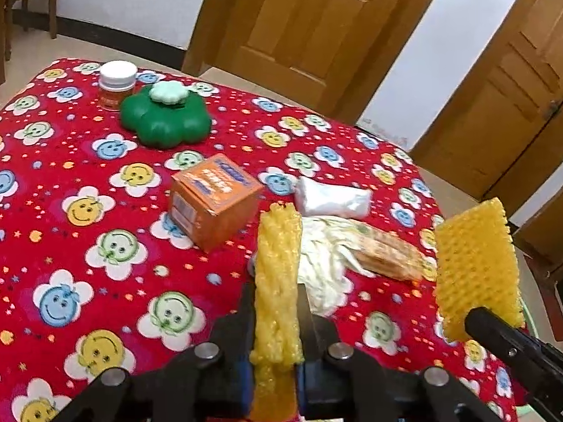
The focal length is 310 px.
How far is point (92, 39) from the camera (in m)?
1.401
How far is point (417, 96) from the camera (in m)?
1.381
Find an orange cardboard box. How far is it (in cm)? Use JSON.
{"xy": [214, 197], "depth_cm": 19.2}
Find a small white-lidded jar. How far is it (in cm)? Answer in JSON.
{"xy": [117, 79], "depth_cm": 25.4}
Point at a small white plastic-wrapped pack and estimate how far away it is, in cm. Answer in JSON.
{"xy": [333, 197], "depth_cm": 27.3}
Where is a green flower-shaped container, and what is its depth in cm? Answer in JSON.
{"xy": [164, 121], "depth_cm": 26.1}
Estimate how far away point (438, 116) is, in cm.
142.6
